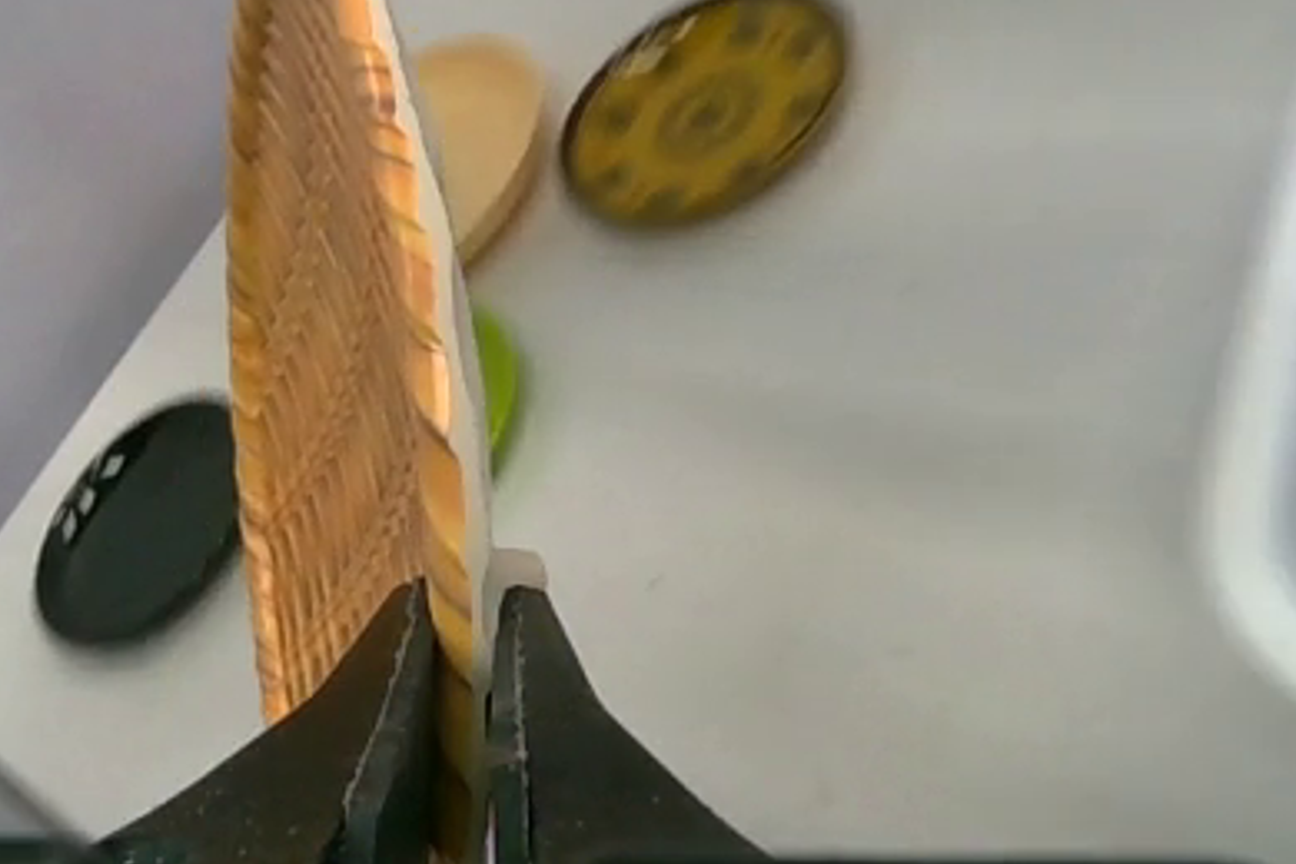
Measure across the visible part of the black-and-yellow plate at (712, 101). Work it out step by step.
Physical size ≈ 14.3 cm
Edge pixels: (593, 207), (825, 3)
Apparent size = √((825 - 593)² + (207 - 3)²) = 309 px
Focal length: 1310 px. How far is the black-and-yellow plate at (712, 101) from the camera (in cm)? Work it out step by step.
Distance from the camera = focal length × physical size / apparent size = 1310 × 14.3 / 309 = 60.6 cm
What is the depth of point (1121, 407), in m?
0.42
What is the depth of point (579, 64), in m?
0.70
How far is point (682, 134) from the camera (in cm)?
61.9
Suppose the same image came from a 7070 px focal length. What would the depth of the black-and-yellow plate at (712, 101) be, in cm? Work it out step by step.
Distance from the camera = focal length × physical size / apparent size = 7070 × 14.3 / 309 = 327.2 cm
